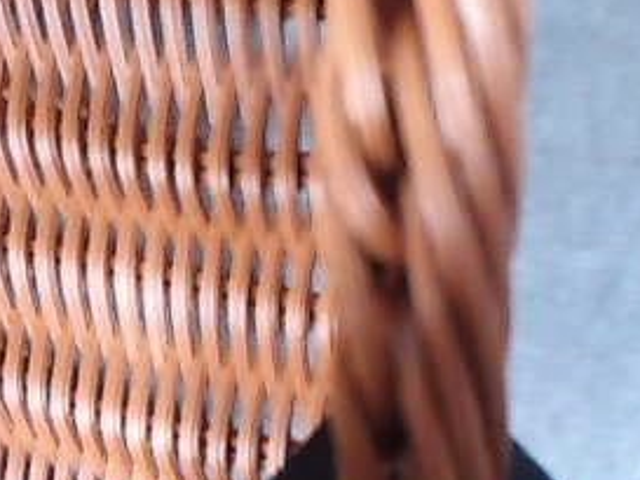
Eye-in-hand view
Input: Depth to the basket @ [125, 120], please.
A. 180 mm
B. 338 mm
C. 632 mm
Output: A. 180 mm
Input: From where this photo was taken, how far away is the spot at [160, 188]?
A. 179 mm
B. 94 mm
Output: A. 179 mm
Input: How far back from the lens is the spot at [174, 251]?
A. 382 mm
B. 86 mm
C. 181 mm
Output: C. 181 mm
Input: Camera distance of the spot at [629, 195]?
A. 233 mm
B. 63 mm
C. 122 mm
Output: A. 233 mm
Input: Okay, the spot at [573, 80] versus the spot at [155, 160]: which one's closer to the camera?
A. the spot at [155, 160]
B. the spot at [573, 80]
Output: A. the spot at [155, 160]
